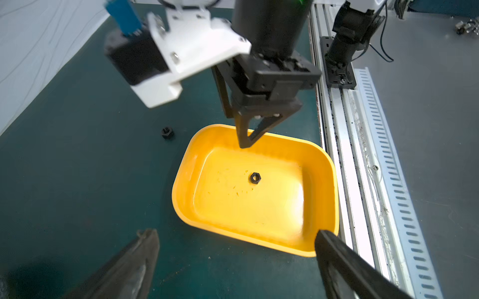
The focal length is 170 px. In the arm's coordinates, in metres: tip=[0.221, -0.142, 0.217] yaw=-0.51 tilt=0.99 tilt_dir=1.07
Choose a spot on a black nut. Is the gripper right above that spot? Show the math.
Black nut: at (255, 178)
Spot straight below the gripper: (238, 244)
Offset right in the image ≈ 0.032 m
Offset up in the image ≈ 0.104 m
Image right, in the arm's axes = (cos(yaw), sin(yaw)) = (cos(-0.51), sin(-0.51)) = (0.873, -0.488)
Image up, in the arm's axes = (-sin(yaw), cos(yaw)) = (0.488, 0.873)
Move = offset right × image right + offset up × image up = 0.032 × (0.873, -0.488) + 0.104 × (0.488, 0.873) = (0.079, 0.075) m
Goal = tip + move = (0.221, -0.142) + (0.079, 0.075) = (0.300, -0.067) m
Distance to move = √(0.079² + 0.075²) = 0.109 m
Lined up (within 0.02 m)? 0.109 ≥ 0.02, so no
